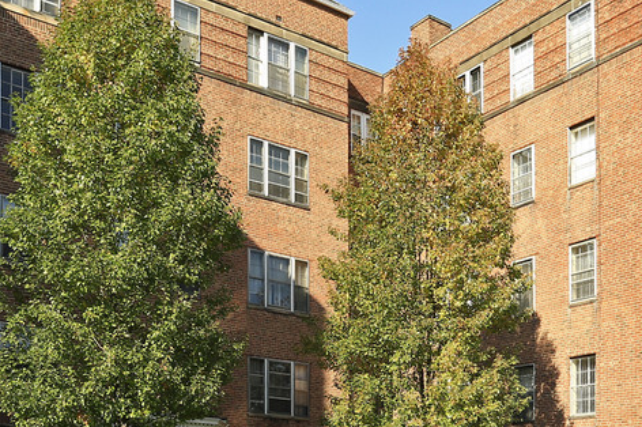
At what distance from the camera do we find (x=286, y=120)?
32.9m

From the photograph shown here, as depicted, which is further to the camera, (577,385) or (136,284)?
(577,385)

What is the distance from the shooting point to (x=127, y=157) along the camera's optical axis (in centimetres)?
2017

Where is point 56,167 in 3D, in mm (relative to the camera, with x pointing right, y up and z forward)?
(-5094, 876, 20694)

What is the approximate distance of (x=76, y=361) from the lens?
785 inches

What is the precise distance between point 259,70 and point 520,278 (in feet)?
34.2

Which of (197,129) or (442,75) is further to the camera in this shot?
(442,75)

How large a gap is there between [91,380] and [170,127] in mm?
4935

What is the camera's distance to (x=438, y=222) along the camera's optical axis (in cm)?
2584

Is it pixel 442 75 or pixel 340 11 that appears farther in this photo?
pixel 340 11

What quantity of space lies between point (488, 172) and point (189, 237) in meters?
8.80

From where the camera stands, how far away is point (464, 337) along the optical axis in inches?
990

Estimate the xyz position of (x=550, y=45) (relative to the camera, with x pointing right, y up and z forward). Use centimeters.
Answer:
(671, 495, 3237)

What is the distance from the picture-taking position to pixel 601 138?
1180 inches

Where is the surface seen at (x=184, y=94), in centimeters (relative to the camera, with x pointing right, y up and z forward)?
(-275, 239, 2173)

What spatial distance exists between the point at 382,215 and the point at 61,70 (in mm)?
8657

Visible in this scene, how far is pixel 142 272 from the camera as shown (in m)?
19.8

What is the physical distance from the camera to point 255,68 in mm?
32417

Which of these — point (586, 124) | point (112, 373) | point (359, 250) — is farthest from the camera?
point (586, 124)

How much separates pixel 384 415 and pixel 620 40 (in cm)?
1231

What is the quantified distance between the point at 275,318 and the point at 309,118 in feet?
20.9

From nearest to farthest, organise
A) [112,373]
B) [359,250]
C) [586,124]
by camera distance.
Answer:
[112,373]
[359,250]
[586,124]

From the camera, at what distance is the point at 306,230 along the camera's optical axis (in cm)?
3284
